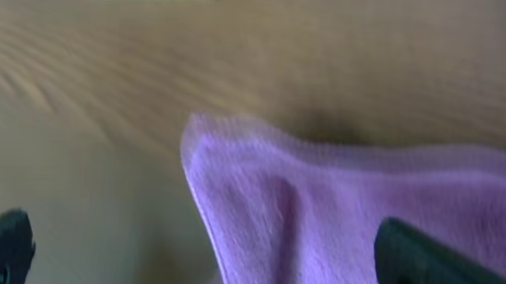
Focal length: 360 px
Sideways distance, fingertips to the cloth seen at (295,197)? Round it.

right 5 centimeters

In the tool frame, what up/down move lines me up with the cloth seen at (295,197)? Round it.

down 4 centimeters

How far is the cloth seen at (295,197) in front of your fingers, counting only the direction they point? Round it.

8 centimeters

